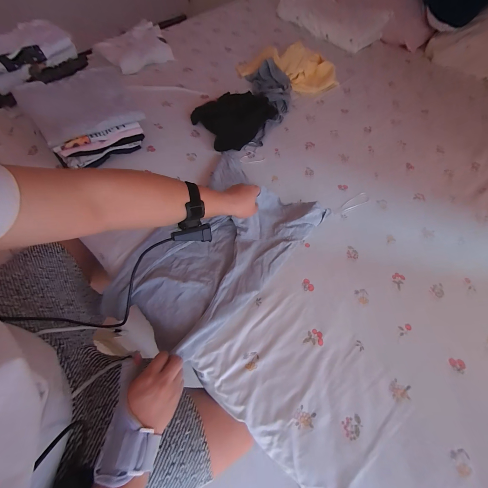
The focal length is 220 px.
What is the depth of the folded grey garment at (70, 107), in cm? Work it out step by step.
Edges: (22, 110), (121, 79)
Physical span ≈ 27.6 cm
Span in the image = √((121 - 22)² + (110 - 79)²) = 104 px
Depth = focal length × physical span / span in the image = 220 × 27.6 / 104 = 58.4 cm
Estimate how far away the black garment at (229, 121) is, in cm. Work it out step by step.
Edges: (213, 147), (268, 99)
Physical span ≈ 23.3 cm
Span in the image = √((268 - 213)² + (147 - 99)²) = 73 px
Depth = focal length × physical span / span in the image = 220 × 23.3 / 73 = 70.2 cm
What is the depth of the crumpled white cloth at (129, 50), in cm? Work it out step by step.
Edges: (103, 56), (159, 28)
Physical span ≈ 24.5 cm
Span in the image = √((159 - 103)² + (56 - 28)²) = 63 px
Depth = focal length × physical span / span in the image = 220 × 24.5 / 63 = 85.6 cm
